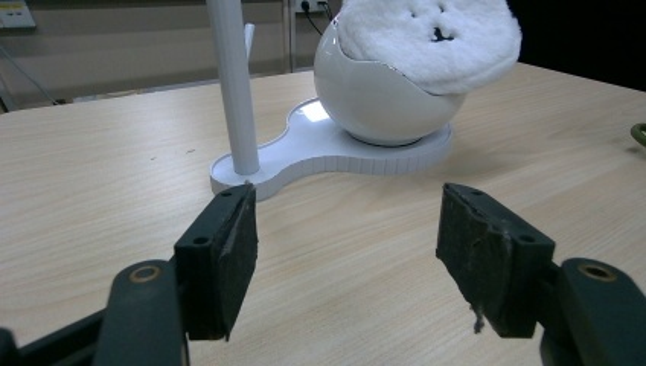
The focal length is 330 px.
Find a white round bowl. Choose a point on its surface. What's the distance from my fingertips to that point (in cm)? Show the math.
Where the fingertips would meet: pixel (350, 205), depth ≈ 11.4 cm
White round bowl: pixel (380, 107), depth ≈ 25.1 cm
Ahead = object depth − fingertip depth = 25.1 − 11.4 = 13.7 cm
Right of the fingertips ≈ 3.4 cm
Down from the fingertips ≈ -6.5 cm
Straight-line distance = √(ahead² + right² + down²) = √(13.7² + 3.4² + (-6.5)²) = 15.5 cm
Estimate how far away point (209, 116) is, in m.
0.39
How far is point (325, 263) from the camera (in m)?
0.20
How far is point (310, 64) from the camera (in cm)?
177.5
